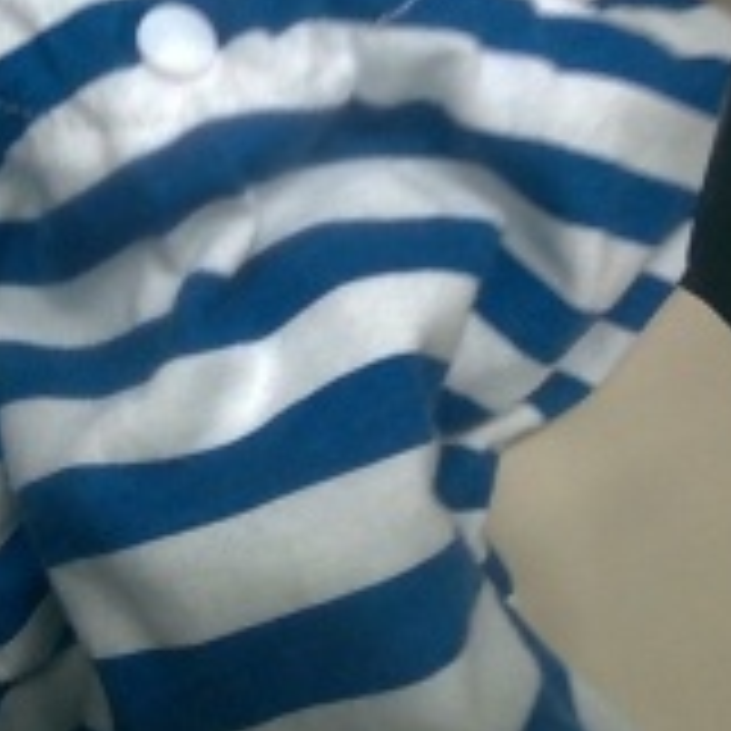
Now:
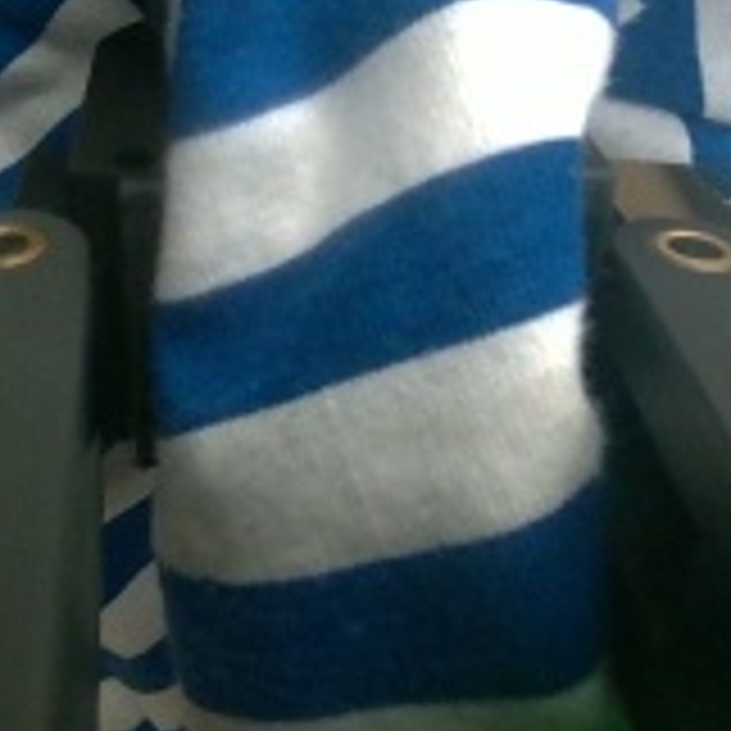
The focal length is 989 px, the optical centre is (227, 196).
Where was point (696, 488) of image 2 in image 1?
on the gripper
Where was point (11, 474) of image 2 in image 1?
on the gripper
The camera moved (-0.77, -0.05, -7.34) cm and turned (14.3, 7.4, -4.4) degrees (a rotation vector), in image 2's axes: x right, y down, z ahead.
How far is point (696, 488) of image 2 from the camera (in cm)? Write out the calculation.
In image 1: it moves with the camera, so can't triangulate
Estimated depth ≈ 6.2 cm
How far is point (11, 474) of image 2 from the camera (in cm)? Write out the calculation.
In image 1: it moves with the camera, so can't triangulate
Estimated depth ≈ 5.7 cm
